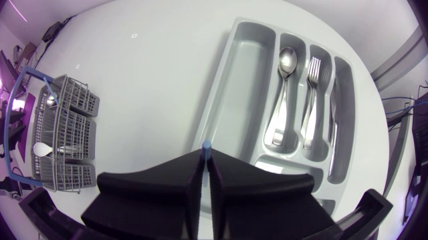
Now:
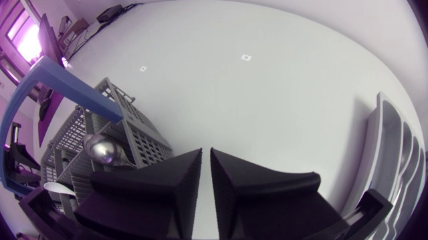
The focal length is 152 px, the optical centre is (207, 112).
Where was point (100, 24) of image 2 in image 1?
[46, 43]
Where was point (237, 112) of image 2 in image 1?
[125, 70]
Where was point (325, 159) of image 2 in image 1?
[186, 81]
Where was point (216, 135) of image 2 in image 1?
[114, 88]
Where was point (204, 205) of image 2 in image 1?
[112, 132]
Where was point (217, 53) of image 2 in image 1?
[117, 39]
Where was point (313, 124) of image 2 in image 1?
[175, 61]
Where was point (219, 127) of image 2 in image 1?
[116, 83]
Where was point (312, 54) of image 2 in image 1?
[185, 14]
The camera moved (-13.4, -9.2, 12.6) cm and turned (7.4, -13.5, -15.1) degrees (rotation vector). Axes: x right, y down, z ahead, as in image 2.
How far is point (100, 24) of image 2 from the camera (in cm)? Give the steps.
Match in image 1: (46, 43)
Lens distortion: too large to triangulate
Depth by eye ≈ 72.2 cm
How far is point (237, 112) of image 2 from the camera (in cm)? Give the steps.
Match in image 1: (125, 70)
Lens distortion: too large to triangulate
Depth by eye ≈ 23.2 cm
